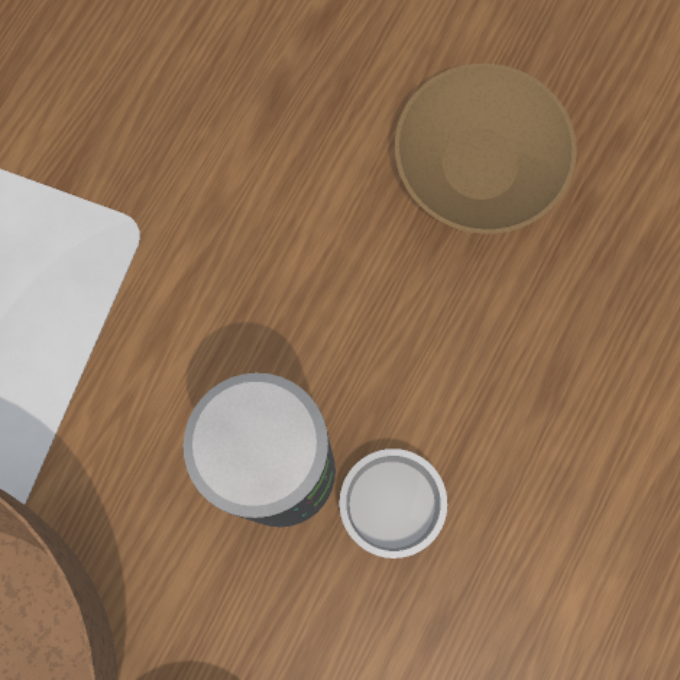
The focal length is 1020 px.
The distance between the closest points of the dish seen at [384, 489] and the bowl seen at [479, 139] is 11.1 cm.
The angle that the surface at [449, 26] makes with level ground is 0 deg.
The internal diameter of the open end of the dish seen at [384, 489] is 4.4 cm.
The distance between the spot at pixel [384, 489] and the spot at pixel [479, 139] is 18.9 cm.
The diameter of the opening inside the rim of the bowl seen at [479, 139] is 8.6 cm.
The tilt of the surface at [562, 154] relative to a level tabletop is 50 deg.
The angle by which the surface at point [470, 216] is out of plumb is 47 deg.
